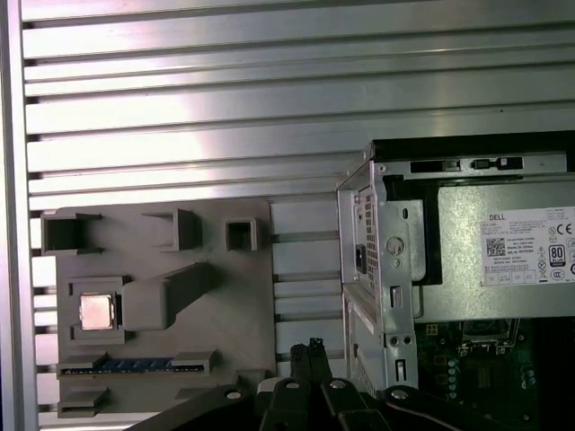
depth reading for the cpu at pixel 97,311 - 34.1 cm
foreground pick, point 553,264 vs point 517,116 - Point 553,264
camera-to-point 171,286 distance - 23.0 cm
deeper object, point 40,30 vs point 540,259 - Point 40,30
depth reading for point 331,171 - 35.9 cm
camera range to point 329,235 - 35.8 cm
